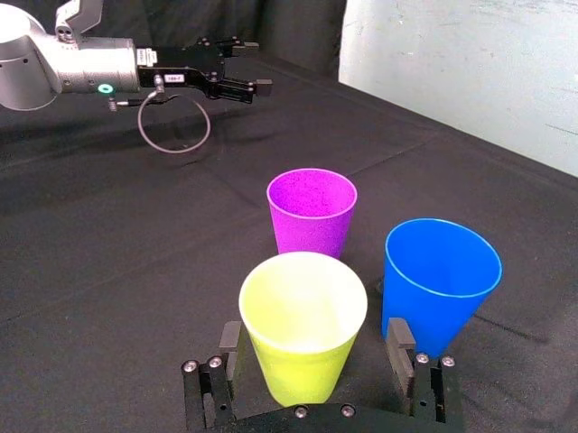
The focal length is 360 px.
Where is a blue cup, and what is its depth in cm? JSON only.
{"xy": [442, 268], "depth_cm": 24.1}
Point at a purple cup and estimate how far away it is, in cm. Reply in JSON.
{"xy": [312, 200], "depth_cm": 29.4}
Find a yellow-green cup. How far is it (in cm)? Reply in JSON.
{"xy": [302, 299], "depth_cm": 21.0}
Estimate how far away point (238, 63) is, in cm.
79.0
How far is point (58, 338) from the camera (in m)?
0.250
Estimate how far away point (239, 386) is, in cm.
22.5
